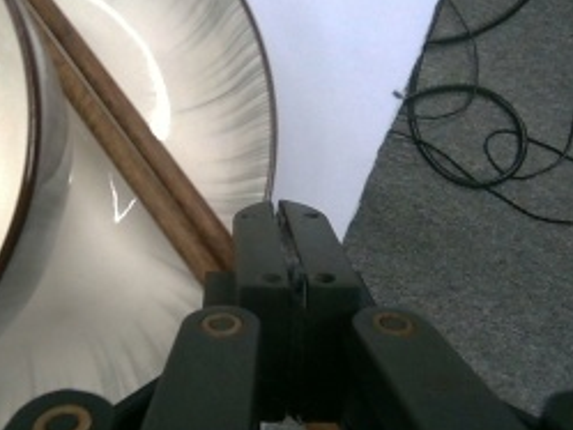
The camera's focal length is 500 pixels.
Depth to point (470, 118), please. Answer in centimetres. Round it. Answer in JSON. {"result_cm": 86}
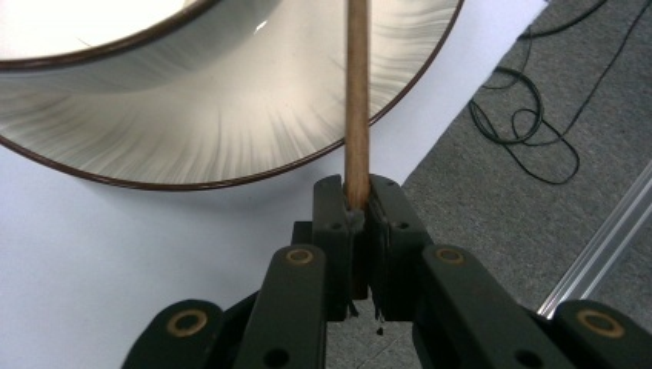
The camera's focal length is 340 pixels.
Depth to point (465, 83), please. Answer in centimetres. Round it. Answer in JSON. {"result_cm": 14}
